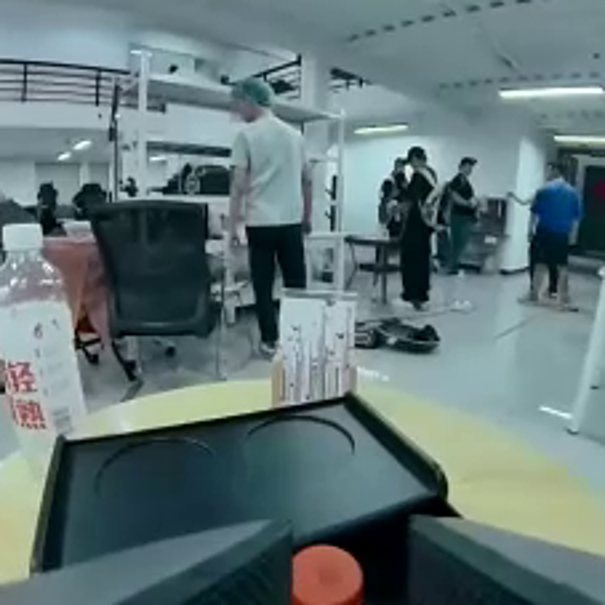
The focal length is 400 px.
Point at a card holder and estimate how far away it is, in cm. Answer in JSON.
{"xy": [315, 347], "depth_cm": 47.1}
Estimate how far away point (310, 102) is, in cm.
384.4
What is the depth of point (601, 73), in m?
3.936
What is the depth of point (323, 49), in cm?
369.4
